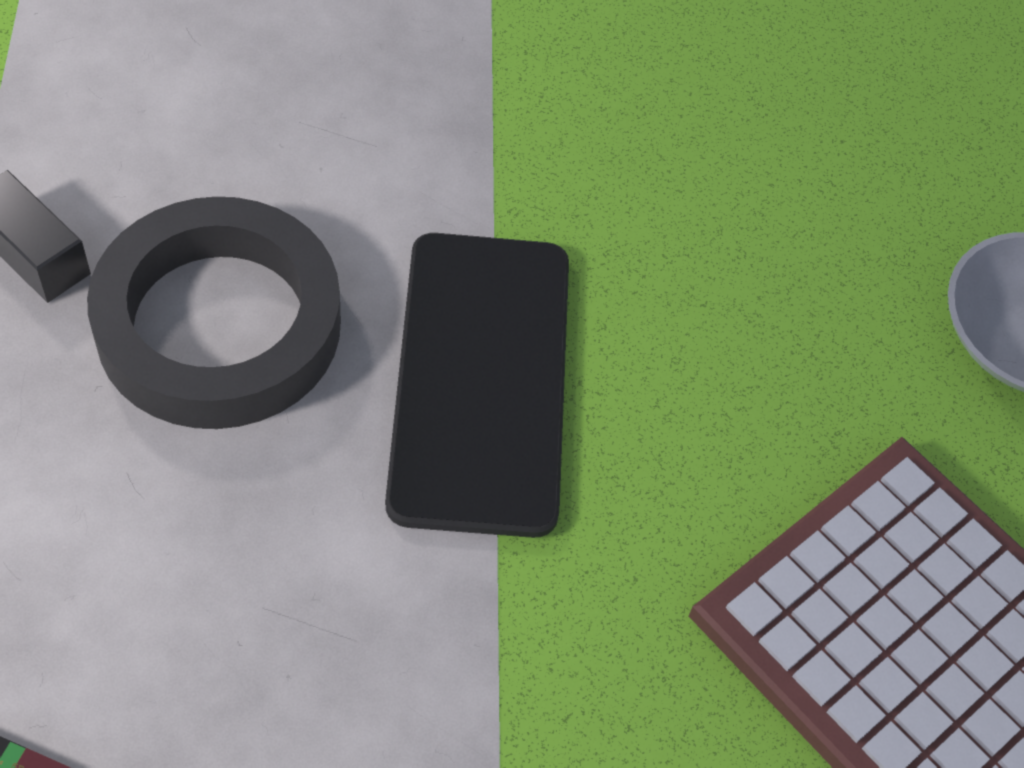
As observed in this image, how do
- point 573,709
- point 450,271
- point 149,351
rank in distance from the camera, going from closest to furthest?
1. point 573,709
2. point 149,351
3. point 450,271

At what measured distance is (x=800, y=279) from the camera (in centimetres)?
73.8

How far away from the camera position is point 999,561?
64.6 cm

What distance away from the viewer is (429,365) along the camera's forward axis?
2.253 feet

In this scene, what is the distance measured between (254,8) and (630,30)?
0.198m

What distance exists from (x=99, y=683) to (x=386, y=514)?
135 mm

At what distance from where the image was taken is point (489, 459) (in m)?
0.664

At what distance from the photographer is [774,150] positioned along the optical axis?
30.70 inches

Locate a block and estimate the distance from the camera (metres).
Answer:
(38,242), 0.683 metres

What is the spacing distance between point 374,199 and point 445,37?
0.373ft

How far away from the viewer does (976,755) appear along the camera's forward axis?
60.0 centimetres

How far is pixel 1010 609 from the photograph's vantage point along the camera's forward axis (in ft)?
2.094

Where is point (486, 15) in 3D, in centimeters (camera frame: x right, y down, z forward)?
(-1.3, -19.5, 81.4)

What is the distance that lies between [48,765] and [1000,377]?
0.433 meters

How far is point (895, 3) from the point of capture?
842 mm

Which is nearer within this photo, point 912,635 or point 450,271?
point 912,635

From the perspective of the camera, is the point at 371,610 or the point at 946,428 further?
the point at 946,428

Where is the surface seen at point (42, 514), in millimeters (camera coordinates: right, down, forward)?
(-196, 54, 644)
